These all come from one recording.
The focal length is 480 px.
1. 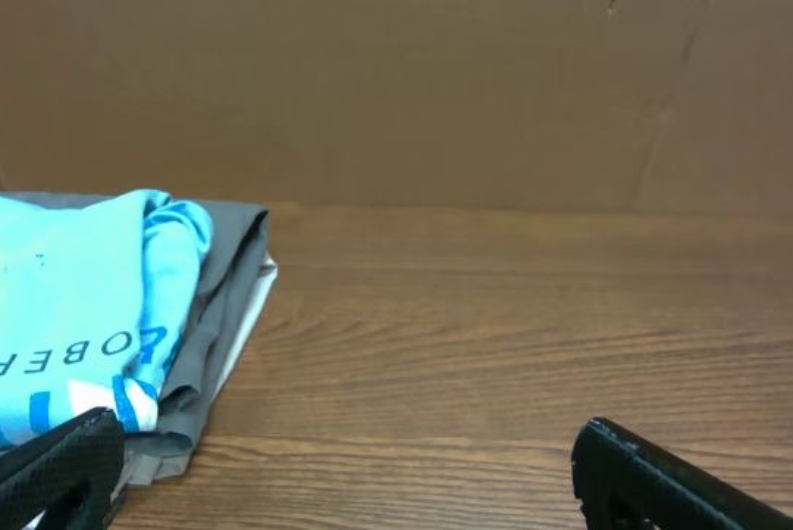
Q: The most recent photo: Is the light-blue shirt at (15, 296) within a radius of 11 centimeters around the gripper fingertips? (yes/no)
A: no
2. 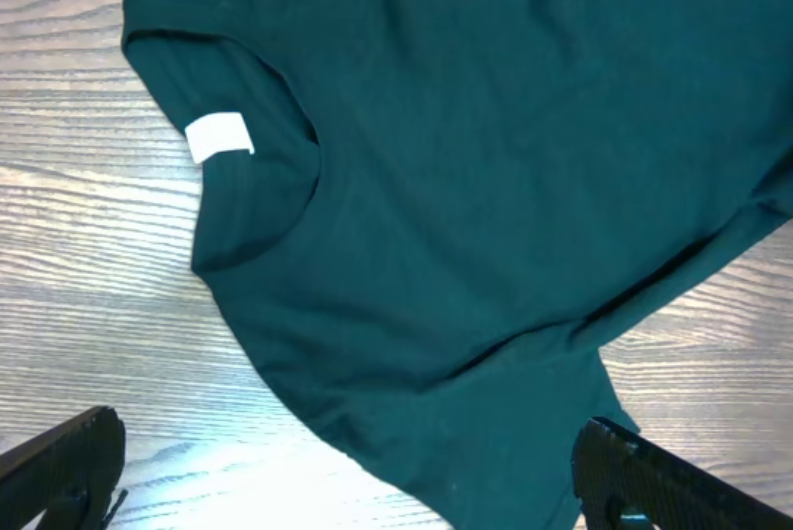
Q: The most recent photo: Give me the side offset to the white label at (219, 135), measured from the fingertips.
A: left 8.1 centimeters
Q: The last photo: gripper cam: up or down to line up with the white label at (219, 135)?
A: up
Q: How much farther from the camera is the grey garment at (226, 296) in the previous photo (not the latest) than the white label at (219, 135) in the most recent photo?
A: 6.0 centimeters
